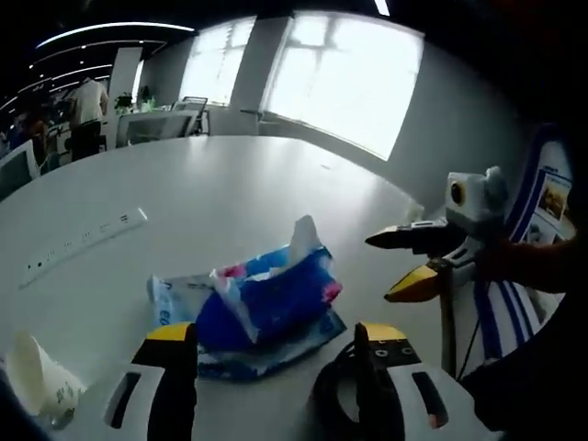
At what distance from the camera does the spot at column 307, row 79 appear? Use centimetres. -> 170.8 centimetres
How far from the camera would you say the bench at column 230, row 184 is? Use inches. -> 18.0 inches
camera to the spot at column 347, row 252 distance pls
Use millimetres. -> 355 millimetres
